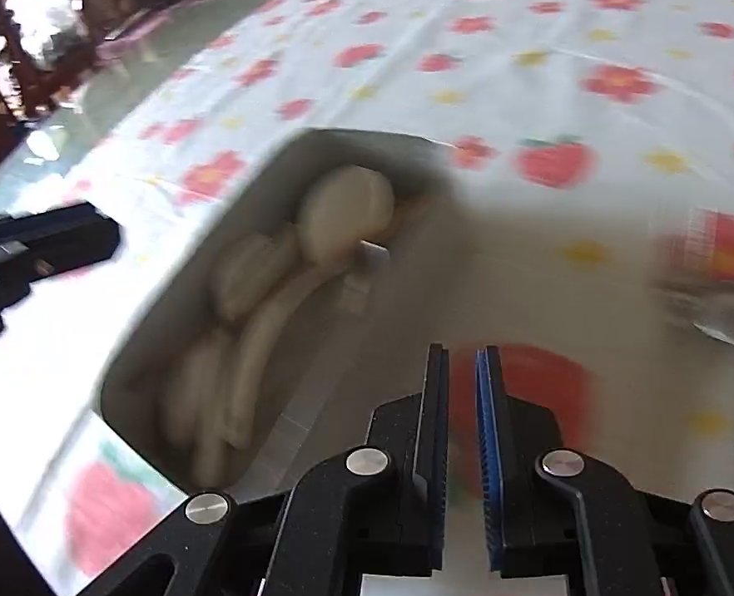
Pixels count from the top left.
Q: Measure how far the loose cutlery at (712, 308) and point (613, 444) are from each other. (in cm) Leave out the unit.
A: 8.4
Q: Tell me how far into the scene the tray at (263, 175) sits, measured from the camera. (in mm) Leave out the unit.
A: 298
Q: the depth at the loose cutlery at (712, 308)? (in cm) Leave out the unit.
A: 20.3
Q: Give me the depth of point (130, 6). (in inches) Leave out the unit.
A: 58.7
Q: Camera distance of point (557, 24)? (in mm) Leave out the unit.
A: 404
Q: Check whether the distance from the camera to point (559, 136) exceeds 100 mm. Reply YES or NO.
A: YES.
